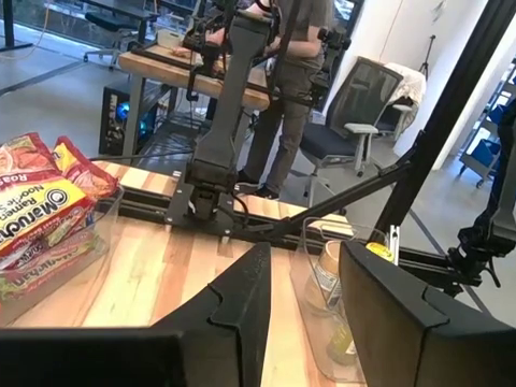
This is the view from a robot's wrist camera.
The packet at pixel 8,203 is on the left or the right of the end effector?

left

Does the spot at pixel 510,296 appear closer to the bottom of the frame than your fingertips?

yes

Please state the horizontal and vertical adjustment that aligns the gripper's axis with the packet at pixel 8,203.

left 30.4cm; down 7.8cm

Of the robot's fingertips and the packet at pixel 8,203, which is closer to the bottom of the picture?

the robot's fingertips

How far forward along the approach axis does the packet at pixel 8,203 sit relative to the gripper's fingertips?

25.0cm

